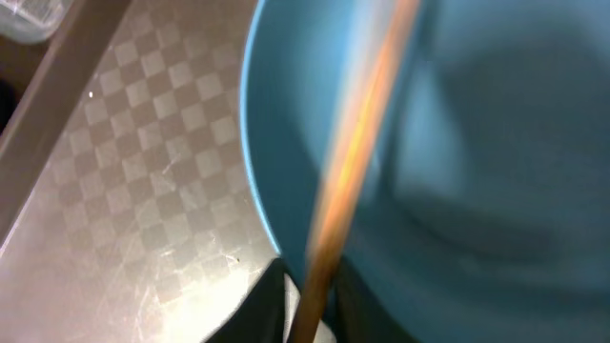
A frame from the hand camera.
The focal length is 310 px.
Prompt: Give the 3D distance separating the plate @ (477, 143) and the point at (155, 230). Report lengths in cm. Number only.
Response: 15.4

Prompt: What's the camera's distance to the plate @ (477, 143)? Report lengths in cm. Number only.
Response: 13.3

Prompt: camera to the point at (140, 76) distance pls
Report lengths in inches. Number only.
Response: 6.4

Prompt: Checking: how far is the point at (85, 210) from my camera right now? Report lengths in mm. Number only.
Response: 156

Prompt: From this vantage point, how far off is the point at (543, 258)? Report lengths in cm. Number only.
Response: 12.0

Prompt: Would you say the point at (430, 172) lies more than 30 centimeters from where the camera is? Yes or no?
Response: no

